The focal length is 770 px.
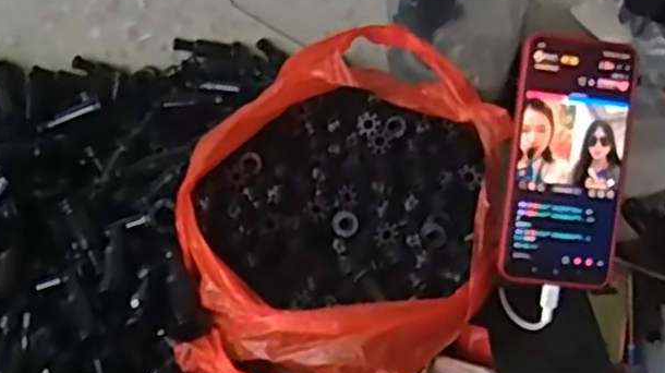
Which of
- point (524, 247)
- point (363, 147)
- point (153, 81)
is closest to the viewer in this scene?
point (524, 247)

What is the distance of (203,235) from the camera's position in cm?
52.7

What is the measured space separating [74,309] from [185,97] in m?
0.279

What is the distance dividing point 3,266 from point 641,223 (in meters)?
0.542

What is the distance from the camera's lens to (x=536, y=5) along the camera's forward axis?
35.26 inches

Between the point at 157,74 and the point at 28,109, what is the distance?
0.425ft

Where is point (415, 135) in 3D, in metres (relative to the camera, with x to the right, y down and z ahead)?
(0.064, -0.039, 0.586)

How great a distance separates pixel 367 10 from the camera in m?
0.815

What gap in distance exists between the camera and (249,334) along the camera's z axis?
496 mm

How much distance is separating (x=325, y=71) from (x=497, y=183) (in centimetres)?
14.8

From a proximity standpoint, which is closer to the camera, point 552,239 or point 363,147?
point 552,239

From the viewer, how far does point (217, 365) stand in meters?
0.489

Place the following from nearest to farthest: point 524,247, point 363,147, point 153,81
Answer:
point 524,247, point 363,147, point 153,81

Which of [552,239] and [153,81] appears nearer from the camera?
[552,239]

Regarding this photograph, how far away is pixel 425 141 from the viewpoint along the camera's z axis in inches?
23.12

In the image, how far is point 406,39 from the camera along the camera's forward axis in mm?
577

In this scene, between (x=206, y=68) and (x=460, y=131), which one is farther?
(x=206, y=68)

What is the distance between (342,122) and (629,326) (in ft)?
0.852

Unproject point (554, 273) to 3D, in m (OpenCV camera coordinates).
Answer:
(0.148, 0.058, 0.508)

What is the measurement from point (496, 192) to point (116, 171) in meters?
0.306

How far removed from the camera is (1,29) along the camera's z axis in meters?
0.742

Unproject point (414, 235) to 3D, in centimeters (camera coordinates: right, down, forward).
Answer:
(5.9, 3.5, 55.1)

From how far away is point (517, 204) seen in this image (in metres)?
0.503
